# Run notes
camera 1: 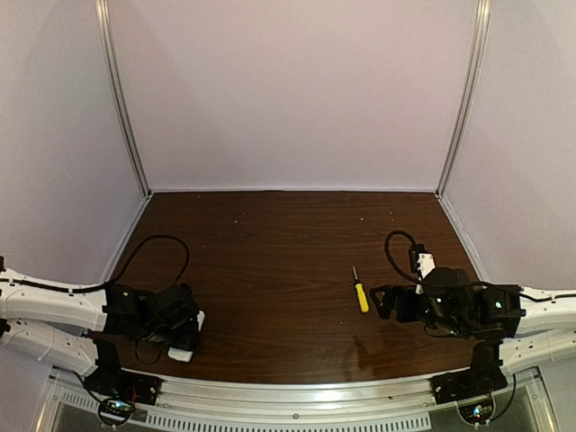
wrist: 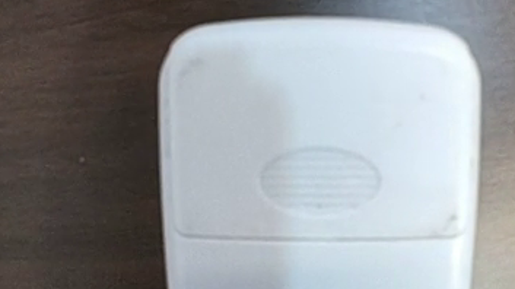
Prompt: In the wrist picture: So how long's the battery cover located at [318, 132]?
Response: 2.0 inches

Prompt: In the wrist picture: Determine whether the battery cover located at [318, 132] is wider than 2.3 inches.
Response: no

